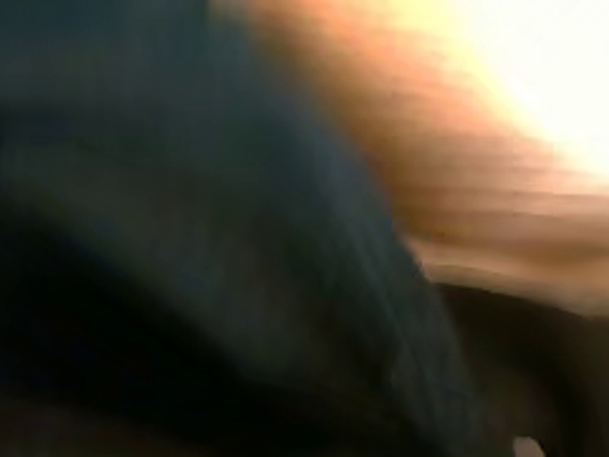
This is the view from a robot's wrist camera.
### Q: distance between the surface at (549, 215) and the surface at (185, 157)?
about 140 mm

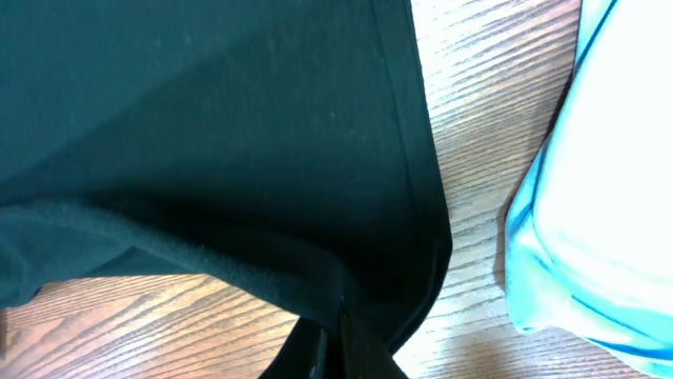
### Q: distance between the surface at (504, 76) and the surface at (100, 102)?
about 273 mm

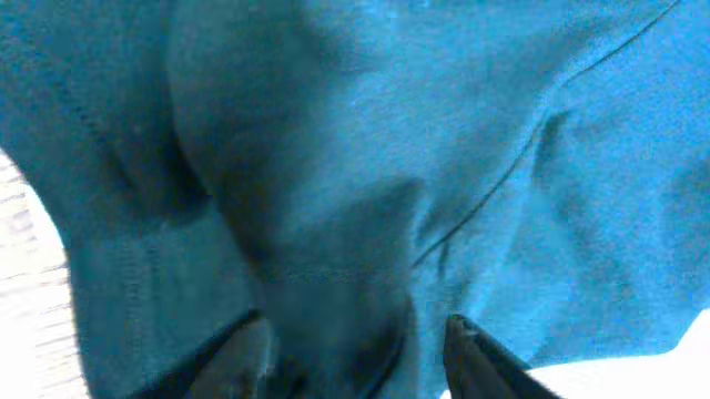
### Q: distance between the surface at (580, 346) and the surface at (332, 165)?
about 141 mm

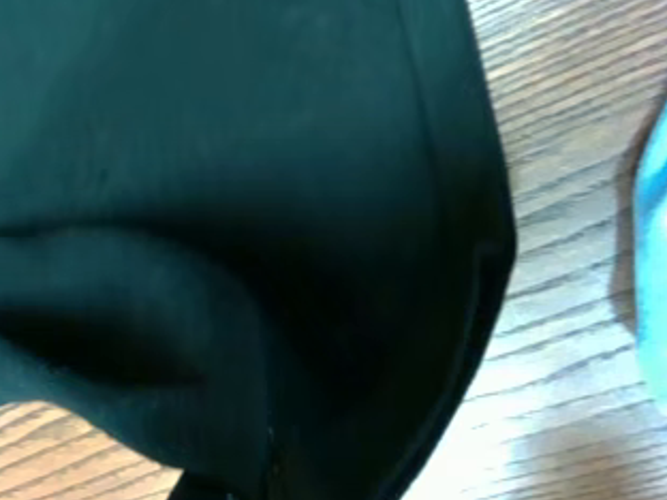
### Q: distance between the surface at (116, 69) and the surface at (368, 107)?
about 82 mm

